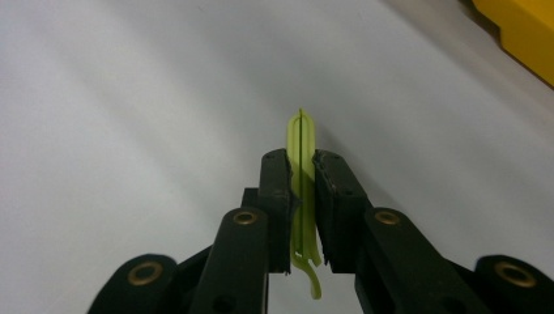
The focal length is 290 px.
Query: Give a pixel on a thin yellow-green clip, and its distance along the optical axis in mm.
Result: [301, 140], 85 millimeters
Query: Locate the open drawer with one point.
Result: I'd need a view that shows the open drawer, and this one doesn't.
